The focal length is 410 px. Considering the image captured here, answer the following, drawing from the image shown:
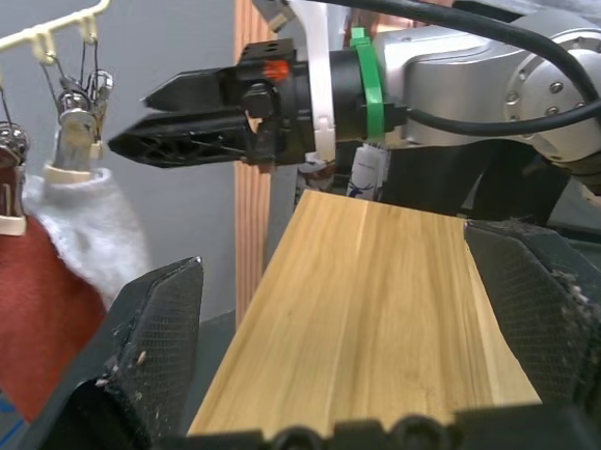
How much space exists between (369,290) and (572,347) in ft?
1.278

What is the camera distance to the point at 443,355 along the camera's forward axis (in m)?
0.383

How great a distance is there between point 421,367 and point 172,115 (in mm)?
306

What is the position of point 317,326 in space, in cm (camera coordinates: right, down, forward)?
(1.7, 10.2, 40.3)

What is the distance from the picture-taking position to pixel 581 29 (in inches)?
7.10

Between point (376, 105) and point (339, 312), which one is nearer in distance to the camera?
point (376, 105)

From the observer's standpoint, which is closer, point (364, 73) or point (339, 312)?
point (364, 73)

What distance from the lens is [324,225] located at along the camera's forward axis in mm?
542

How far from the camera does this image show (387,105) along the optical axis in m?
0.200

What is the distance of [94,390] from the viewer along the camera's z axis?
0.060 meters

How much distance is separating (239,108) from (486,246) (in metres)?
0.147

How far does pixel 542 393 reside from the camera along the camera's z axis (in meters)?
0.075

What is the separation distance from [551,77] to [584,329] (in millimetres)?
166

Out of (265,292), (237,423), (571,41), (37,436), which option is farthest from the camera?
(265,292)

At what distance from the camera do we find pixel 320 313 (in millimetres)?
416

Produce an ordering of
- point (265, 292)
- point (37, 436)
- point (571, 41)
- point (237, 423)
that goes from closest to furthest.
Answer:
point (37, 436)
point (571, 41)
point (237, 423)
point (265, 292)

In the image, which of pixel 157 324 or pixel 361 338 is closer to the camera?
pixel 157 324

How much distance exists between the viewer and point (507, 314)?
8.8 centimetres

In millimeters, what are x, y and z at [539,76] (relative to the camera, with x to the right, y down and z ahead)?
(111, -69, 187)

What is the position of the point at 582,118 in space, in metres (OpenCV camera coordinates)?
(0.126, -0.047, 0.178)

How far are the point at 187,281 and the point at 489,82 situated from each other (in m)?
0.172

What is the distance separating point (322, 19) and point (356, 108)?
0.143 ft

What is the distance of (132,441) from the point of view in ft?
0.213
